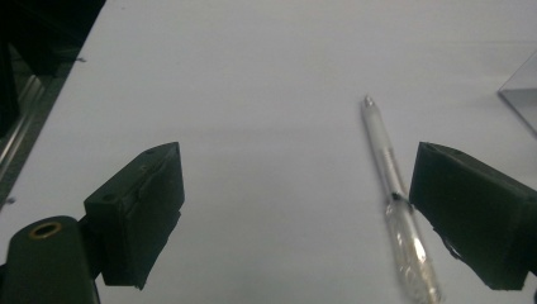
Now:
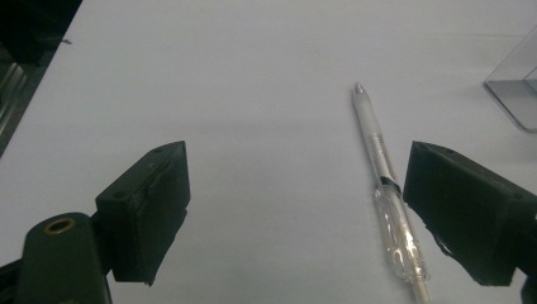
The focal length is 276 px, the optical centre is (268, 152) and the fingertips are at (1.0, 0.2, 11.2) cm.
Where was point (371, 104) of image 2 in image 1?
[381, 117]
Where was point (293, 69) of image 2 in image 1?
[300, 80]
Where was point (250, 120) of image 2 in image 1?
[255, 131]
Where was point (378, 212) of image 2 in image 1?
[389, 229]
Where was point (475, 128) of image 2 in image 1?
[490, 139]
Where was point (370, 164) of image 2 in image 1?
[381, 179]
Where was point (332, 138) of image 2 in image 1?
[341, 152]
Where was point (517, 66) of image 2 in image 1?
[534, 74]
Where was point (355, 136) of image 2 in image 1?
[364, 149]
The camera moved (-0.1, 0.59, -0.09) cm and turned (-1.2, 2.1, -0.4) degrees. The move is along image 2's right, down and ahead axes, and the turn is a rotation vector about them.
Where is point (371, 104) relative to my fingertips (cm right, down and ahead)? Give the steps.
Same point in image 1: (381, 117)
Lens distortion: small
Without the rotation = (381, 117) rotated by (1.2, -2.1, 0.4) degrees = (370, 112)
Disparity in y = 112 - 104 = 8 px, too small to triangulate
Estimated depth: about 20.5 cm
Right of the camera = (x - centre x) * depth / focal length = (371 - 268) * 20.5 / 276 = 7.7 cm
Down from the camera = (y - centre y) * depth / focal length = (104 - 152) * 20.5 / 276 = -3.6 cm
From the fingertips = (right, down, depth) - fingertips = (7.7, -3.6, 20.5) - (1.0, 0.2, 11.2) = (6.7, -3.8, 9.3) cm
Between the fingers? no
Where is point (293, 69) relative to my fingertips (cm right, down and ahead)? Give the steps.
Same point in image 1: (300, 80)
Lens distortion: small
Without the rotation = (300, 80) rotated by (1.2, -2.1, 0.4) degrees = (290, 74)
Disparity in y = 74 - 69 = 5 px, too small to triangulate
Estimated depth: about 22.3 cm
Right of the camera = (x - centre x) * depth / focal length = (293 - 268) * 22.3 / 276 = 2.0 cm
Down from the camera = (y - centre y) * depth / focal length = (69 - 152) * 22.3 / 276 = -6.7 cm
From the fingertips = (right, down, depth) - fingertips = (2.0, -6.7, 22.3) - (1.0, 0.2, 11.2) = (1.0, -6.9, 11.1) cm
Between the fingers? no
